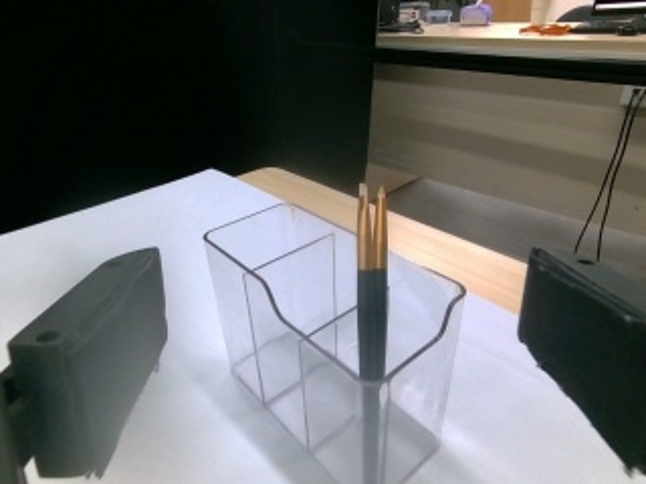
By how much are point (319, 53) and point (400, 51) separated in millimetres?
287

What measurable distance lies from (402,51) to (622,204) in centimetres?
73.2

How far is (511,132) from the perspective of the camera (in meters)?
1.35

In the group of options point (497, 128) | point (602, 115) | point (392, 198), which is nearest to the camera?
point (602, 115)

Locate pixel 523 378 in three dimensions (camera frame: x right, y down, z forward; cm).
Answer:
(12.1, 8.3, 27.0)

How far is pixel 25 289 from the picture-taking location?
1.203 ft

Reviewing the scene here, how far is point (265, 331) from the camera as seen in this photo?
0.21 meters

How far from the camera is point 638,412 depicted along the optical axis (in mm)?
69

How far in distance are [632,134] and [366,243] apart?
1.23 m

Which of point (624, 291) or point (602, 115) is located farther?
point (602, 115)

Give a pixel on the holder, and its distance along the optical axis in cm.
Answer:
(332, 333), 20.1 cm

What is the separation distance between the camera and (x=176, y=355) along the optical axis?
0.29 metres

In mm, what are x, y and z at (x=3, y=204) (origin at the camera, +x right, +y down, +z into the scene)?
(-768, -90, 1009)

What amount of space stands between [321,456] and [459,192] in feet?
6.44

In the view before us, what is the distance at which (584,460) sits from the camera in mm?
222

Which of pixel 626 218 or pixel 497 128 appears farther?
pixel 497 128

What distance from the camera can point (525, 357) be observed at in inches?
11.18

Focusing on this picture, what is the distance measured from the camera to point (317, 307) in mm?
258
